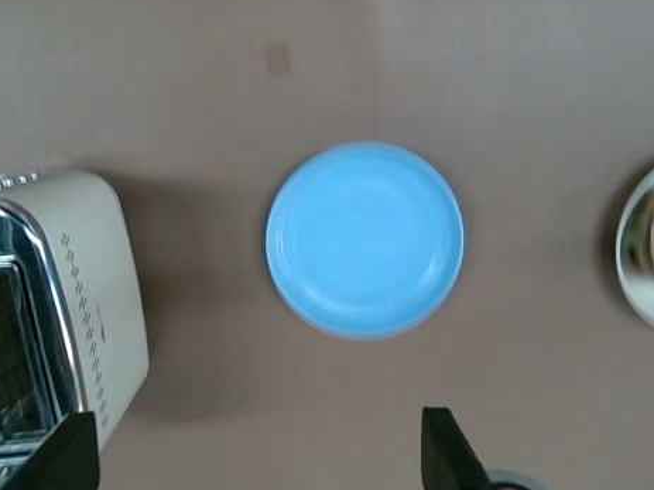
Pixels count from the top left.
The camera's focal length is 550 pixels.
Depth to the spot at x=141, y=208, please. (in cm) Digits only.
56.2
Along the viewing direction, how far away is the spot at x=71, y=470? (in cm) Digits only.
13.2
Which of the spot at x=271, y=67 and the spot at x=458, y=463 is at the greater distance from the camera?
spot at x=271, y=67
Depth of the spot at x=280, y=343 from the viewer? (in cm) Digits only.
60.6
